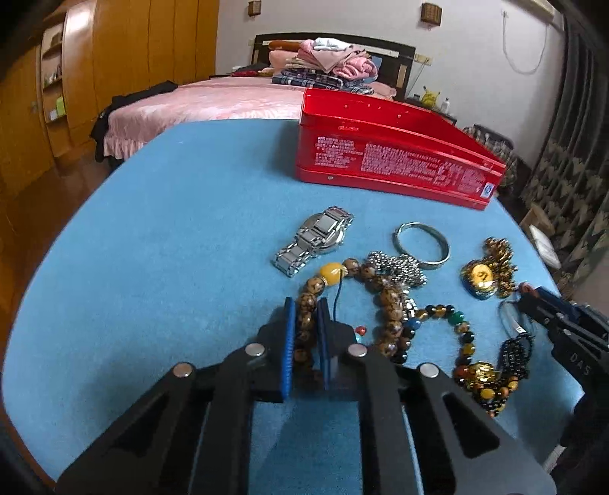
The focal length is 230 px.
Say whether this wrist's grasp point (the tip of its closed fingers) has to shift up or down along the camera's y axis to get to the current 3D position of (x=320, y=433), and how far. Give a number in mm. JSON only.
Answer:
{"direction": "down", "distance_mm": 46}

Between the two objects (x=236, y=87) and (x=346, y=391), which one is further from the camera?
(x=236, y=87)

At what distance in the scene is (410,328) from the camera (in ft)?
0.374

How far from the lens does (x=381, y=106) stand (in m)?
0.342

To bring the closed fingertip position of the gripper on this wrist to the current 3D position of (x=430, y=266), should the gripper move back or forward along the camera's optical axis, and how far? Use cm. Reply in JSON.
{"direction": "forward", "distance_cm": 2.2}

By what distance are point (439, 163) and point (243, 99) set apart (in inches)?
33.03

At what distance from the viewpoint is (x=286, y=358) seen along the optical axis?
0.071m

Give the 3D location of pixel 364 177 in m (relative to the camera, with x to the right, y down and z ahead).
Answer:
(0.055, -0.070, 0.212)

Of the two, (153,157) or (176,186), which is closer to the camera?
(176,186)

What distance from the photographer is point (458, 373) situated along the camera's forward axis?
0.317ft

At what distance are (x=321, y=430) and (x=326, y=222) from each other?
0.127m

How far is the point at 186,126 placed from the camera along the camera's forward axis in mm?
354

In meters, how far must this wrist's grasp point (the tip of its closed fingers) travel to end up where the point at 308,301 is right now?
0.012

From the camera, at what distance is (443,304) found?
0.133 meters

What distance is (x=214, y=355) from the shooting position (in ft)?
0.332

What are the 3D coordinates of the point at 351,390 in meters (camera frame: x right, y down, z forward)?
(0.014, 0.043, 0.061)

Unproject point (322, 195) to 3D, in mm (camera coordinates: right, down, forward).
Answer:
(15, -49, 206)

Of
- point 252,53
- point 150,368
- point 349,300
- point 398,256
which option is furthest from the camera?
point 252,53

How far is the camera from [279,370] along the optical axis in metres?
0.066

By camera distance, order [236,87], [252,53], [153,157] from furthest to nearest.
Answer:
[252,53] > [236,87] > [153,157]

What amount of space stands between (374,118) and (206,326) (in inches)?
16.19

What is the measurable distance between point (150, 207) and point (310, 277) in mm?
159

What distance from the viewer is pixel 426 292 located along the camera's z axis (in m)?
0.140

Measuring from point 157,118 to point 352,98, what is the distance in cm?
78.9

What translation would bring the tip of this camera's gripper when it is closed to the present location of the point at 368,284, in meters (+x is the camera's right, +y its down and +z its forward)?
(0.039, -0.013, 0.011)

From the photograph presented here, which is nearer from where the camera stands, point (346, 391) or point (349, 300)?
point (346, 391)

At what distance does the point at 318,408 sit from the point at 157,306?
0.340 ft
